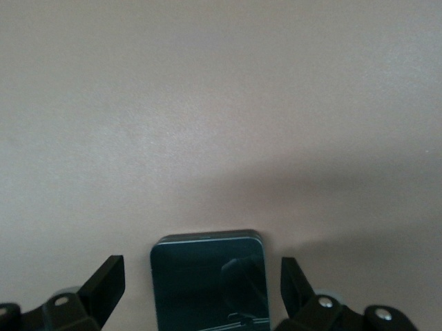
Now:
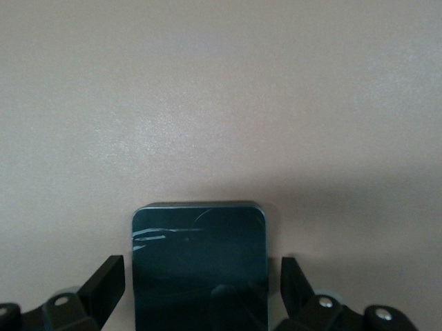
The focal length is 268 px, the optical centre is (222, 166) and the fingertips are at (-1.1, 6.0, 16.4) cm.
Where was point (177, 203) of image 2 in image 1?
[187, 235]
